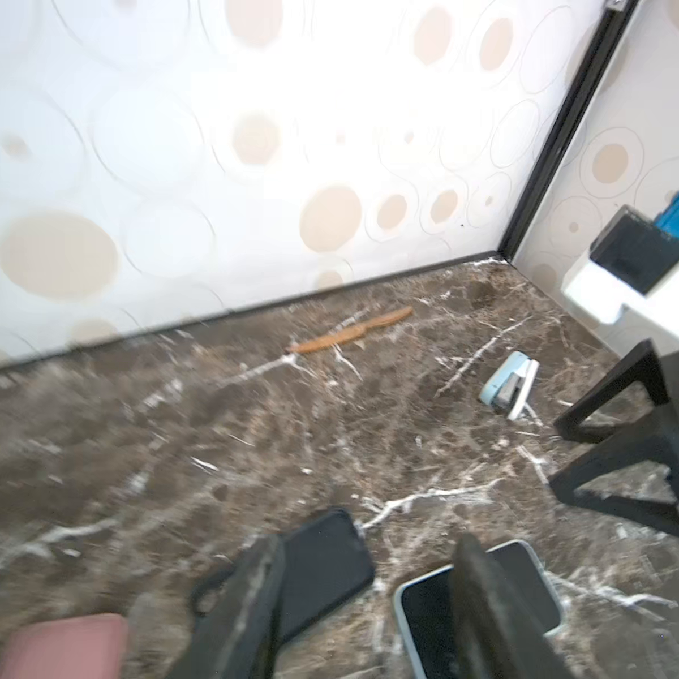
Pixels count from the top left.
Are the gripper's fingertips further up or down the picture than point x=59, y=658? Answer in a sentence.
The gripper's fingertips are further up in the picture.
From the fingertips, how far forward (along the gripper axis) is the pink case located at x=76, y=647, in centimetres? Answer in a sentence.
Moving straight along its axis, the tool tip reaches the level of the pink case located at x=76, y=647 after 9.6 cm.
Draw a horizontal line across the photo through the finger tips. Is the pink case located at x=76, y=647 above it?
No.
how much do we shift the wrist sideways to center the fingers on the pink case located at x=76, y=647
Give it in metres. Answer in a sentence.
Measured left/right from the fingertips, the pink case located at x=76, y=647 sits 0.213 m left.
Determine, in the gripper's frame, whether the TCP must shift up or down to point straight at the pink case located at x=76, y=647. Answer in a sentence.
To aim directly at the pink case located at x=76, y=647, the end effector must shift, in its own frame, down.
